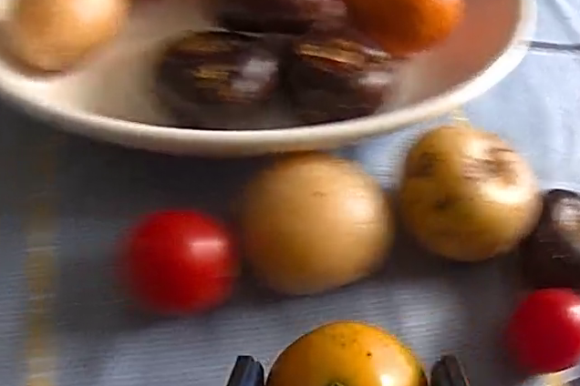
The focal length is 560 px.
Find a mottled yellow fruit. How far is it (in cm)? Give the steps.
Position in the image: (470, 191)
Endpoints: (413, 144), (516, 247)
Size in the image = sqrt((516 - 413)^2 + (247 - 144)^2) = 146 px
Actual size ≈ 4.5 cm
Depth = focal length * actual size / size in the image = 560 * 4.5 / 146 = 17.3 cm
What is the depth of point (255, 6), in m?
0.178
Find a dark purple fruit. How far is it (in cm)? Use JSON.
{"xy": [574, 244], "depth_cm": 17.3}
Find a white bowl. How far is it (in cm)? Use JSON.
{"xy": [5, 82], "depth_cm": 14.4}
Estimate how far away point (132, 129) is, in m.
0.143
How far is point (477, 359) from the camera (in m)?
0.168
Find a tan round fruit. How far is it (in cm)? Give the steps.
Position in the image: (316, 223)
Endpoints: (239, 239), (389, 205)
Size in the image = sqrt((389 - 239)^2 + (239 - 205)^2) = 154 px
Actual size ≈ 4.4 cm
Depth = focal length * actual size / size in the image = 560 * 4.4 / 154 = 16.0 cm
